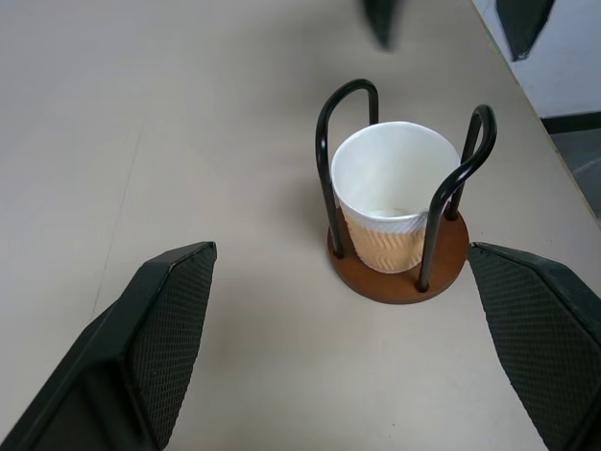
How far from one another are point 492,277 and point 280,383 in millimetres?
196

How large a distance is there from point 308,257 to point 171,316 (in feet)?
0.73

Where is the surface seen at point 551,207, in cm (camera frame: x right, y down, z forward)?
(19.4, -1.4, 29.0)

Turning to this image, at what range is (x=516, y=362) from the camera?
8.2cm

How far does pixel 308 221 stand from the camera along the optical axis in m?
0.31

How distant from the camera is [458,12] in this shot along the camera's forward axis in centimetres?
43.4

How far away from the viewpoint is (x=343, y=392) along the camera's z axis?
247 mm

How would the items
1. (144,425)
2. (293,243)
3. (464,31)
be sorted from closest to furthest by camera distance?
(144,425), (293,243), (464,31)

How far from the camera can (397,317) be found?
0.26 metres

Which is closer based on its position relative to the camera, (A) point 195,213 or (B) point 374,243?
(B) point 374,243

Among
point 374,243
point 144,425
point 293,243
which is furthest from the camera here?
point 293,243

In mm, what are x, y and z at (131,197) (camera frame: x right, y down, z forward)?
(-162, -27, 362)

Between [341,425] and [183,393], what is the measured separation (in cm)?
18.8

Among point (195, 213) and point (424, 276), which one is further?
point (195, 213)

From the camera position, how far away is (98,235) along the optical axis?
344mm

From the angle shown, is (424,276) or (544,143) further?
(544,143)

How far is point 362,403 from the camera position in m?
0.24

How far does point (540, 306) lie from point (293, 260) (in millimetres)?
229

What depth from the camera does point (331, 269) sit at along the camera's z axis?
0.29m

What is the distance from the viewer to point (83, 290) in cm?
31.7

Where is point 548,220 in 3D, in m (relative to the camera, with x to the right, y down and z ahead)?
(0.189, -0.004, 0.285)
